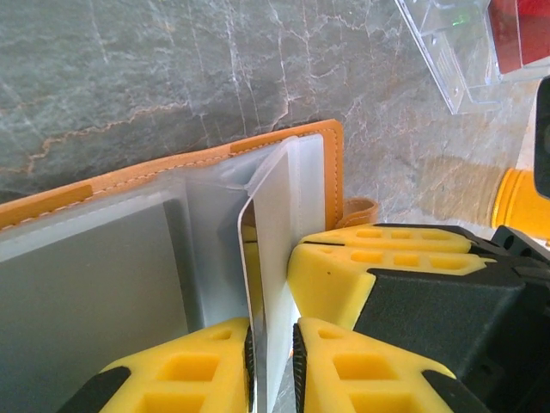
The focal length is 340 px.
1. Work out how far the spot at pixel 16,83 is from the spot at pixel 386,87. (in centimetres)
Around 15.5 cm.
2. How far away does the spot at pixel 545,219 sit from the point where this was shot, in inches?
Around 17.1 in.
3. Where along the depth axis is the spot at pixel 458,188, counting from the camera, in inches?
Around 12.3 in.
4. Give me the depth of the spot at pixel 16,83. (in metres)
Around 0.065 m.
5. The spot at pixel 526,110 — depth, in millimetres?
Around 474 mm.
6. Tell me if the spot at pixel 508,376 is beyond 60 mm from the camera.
Yep.
